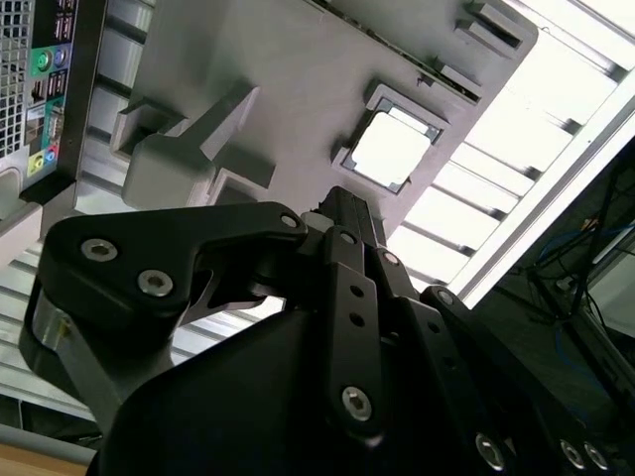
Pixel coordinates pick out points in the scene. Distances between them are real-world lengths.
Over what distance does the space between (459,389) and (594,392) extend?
2038 millimetres

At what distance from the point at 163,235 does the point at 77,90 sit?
9.03 inches

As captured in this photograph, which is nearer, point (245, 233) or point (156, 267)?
point (156, 267)

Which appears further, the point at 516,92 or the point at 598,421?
the point at 598,421

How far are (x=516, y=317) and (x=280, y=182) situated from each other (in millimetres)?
1399

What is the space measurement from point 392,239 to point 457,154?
3.38 inches

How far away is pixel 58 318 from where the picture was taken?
0.075m

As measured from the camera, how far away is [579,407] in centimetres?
169.2

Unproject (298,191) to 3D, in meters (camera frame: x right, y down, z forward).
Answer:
(-0.014, -0.033, 0.302)

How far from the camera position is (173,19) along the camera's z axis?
244 millimetres

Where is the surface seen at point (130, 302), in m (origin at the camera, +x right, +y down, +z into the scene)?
(-0.033, 0.012, 0.069)

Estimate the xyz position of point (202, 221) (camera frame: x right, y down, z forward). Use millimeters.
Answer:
(-29, -3, 99)

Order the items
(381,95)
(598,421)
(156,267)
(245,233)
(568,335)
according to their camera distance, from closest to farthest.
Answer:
1. (156,267)
2. (245,233)
3. (381,95)
4. (568,335)
5. (598,421)

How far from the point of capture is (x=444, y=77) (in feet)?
0.778

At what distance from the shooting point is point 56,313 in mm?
75

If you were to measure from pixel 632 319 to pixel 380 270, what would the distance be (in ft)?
5.158

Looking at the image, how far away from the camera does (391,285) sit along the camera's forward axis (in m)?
0.115

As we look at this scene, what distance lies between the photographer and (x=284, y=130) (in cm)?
27.7

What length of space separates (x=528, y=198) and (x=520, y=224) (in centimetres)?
2.3

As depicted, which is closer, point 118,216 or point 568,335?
point 118,216

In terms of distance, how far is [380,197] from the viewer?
0.302 metres

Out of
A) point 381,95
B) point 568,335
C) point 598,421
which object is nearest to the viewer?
point 381,95

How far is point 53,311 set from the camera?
0.248 feet
